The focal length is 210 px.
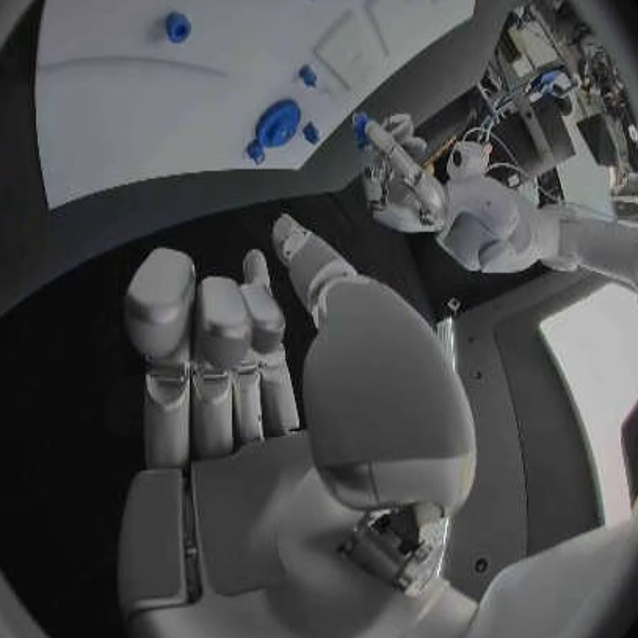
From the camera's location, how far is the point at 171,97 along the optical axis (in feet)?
0.322

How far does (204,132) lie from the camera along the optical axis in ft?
0.505

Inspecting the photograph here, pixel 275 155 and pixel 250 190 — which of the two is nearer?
pixel 275 155

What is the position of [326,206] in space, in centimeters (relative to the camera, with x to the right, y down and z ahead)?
(6.2, -61.6, 135.4)

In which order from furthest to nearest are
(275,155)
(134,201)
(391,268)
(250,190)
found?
(391,268) → (250,190) → (275,155) → (134,201)

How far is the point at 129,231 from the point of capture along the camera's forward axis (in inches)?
7.22

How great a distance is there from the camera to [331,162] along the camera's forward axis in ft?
1.484

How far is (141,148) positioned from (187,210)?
14.6cm

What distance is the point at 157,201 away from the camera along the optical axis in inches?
7.34

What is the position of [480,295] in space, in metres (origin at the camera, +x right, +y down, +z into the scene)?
(2.138, -0.231, 2.330)

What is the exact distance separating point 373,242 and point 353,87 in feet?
5.405

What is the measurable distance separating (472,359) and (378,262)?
1389mm

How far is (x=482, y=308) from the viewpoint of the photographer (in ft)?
7.556

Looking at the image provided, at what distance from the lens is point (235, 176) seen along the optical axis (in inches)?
10.50

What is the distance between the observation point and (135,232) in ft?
0.639

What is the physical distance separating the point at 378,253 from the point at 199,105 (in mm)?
1808

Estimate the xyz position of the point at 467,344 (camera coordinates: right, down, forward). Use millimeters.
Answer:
(1752, 241, 2135)

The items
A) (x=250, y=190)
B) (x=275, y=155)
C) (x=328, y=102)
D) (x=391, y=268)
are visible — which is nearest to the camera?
(x=328, y=102)

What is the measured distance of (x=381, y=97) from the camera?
0.290 m

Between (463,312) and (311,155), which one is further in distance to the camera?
(463,312)

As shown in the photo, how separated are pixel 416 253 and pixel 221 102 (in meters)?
2.792

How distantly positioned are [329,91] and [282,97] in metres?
0.075

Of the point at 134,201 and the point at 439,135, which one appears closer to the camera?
the point at 134,201
